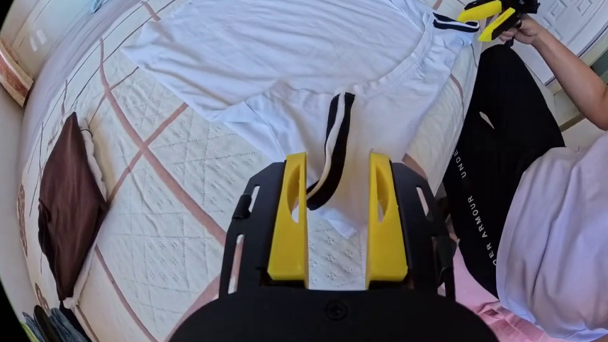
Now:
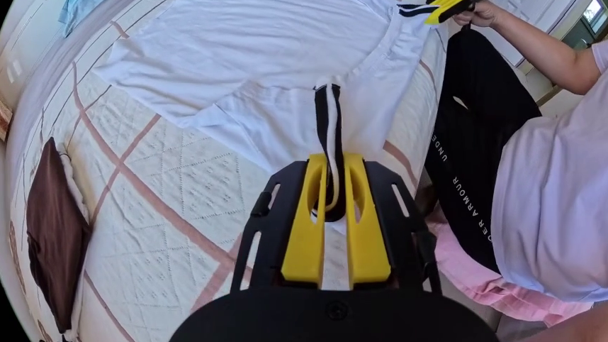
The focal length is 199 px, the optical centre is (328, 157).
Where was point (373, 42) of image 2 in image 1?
[406, 52]
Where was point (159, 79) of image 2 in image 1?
[189, 67]
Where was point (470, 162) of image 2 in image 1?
[488, 182]
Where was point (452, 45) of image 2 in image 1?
[483, 60]
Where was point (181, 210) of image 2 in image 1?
[201, 201]
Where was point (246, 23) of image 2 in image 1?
[279, 18]
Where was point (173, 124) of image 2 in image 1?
[200, 116]
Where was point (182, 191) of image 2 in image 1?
[204, 183]
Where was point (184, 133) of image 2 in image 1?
[210, 125]
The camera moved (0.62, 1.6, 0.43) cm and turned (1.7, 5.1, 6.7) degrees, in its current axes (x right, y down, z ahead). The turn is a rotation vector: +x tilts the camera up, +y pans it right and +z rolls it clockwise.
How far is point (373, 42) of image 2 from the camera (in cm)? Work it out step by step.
Same point in image 1: (406, 52)
Lens distortion: too large to triangulate
Depth ≈ 31.3 cm
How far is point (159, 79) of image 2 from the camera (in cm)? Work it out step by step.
Same point in image 1: (189, 67)
Lens distortion: too large to triangulate
Depth ≈ 24.7 cm
